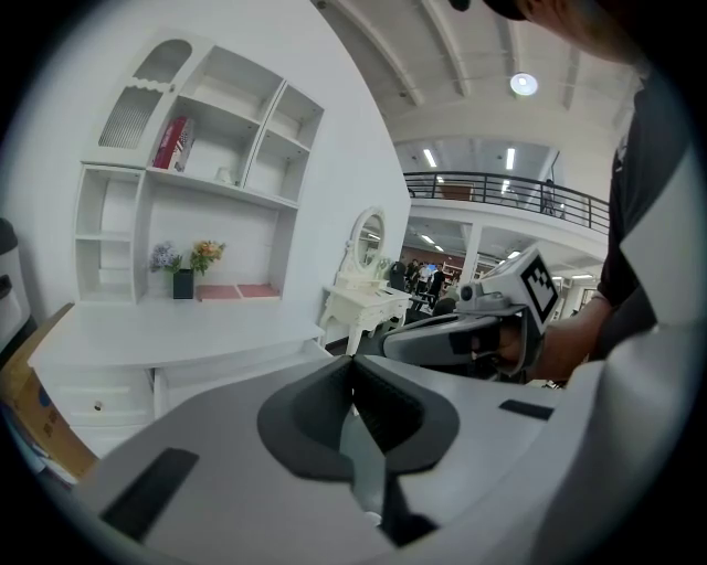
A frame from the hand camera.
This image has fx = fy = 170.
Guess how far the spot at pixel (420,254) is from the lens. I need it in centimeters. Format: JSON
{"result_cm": 577.9}

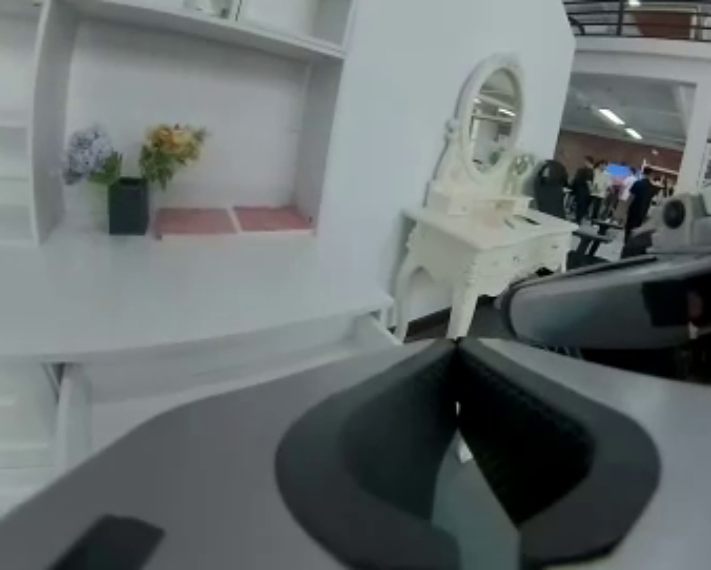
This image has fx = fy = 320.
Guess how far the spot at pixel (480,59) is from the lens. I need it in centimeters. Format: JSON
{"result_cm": 117.9}

